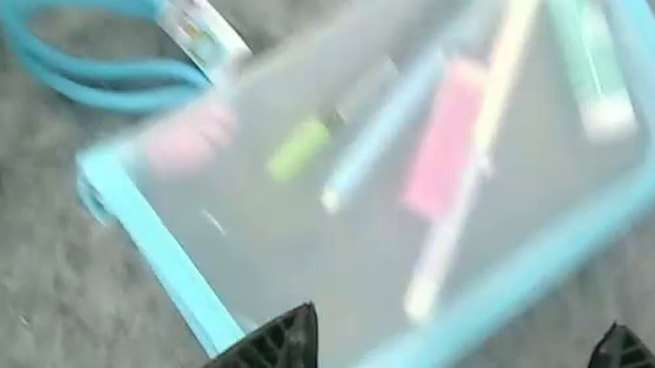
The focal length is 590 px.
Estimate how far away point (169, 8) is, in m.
0.220
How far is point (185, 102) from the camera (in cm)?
22.4
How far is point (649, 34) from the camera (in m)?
0.261
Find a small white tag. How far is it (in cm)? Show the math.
Position in the image: (194, 25)
Opposite edges: (179, 46), (216, 10)
Size in pixels = √((216 - 179)² + (46 - 10)²) = 52 px
Actual size ≈ 1.9 cm
Distance from the camera = focal length × actual size / size in pixels = 590 × 1.9 / 52 = 21.6 cm
